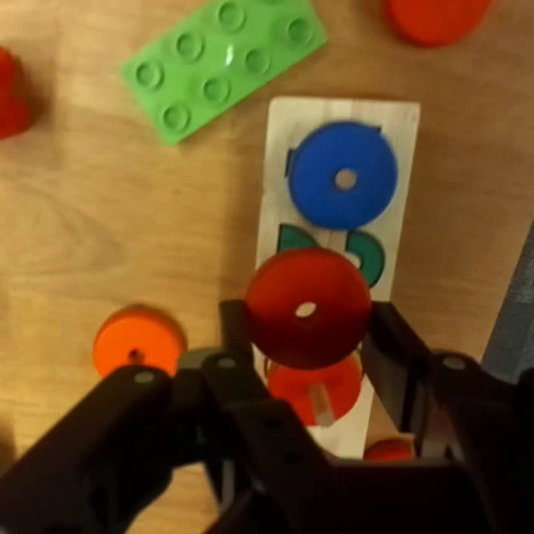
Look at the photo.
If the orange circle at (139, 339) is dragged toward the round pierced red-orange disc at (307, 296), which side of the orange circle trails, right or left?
left
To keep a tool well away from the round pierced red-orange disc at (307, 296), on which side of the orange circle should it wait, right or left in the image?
left
